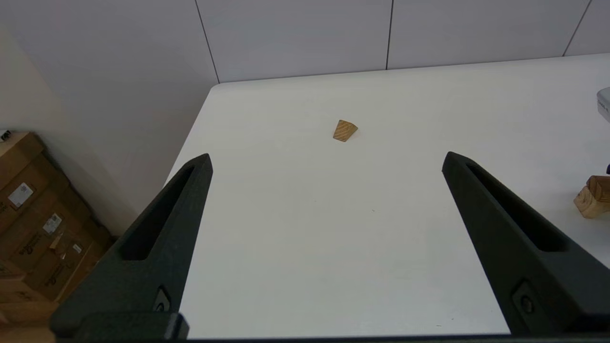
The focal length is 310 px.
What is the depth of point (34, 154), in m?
0.906
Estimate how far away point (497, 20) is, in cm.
63.9
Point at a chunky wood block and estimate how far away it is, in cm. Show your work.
Position in the image: (592, 200)
Endpoints: (591, 176), (591, 217)
Size in pixels = 217 − 176 = 41 px
Physical size ≈ 5.1 cm
Depth = focal length × physical size ÷ size in pixels = 310 × 5.1 ÷ 41 = 38.6 cm
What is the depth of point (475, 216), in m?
0.100
